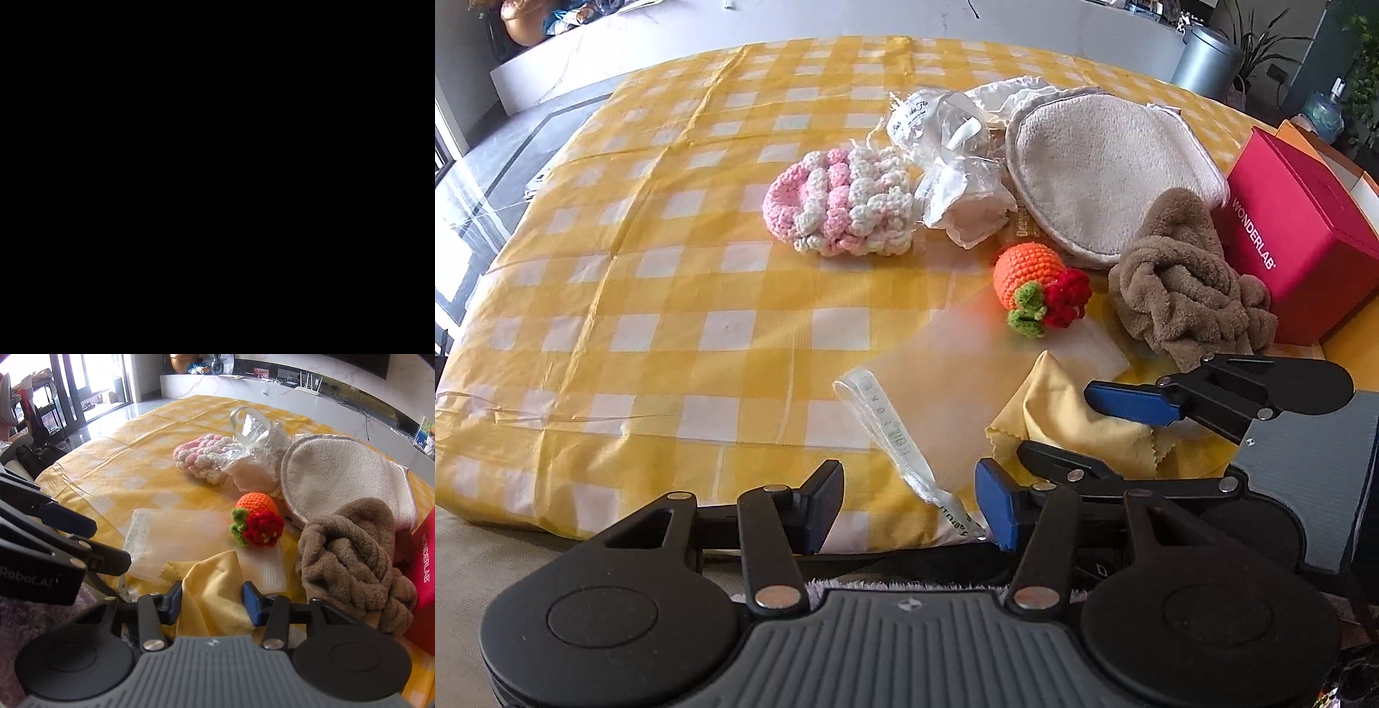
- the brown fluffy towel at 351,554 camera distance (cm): 12.0
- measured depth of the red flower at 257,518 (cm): 16.6
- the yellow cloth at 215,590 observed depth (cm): 14.9
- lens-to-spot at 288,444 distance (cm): 22.2
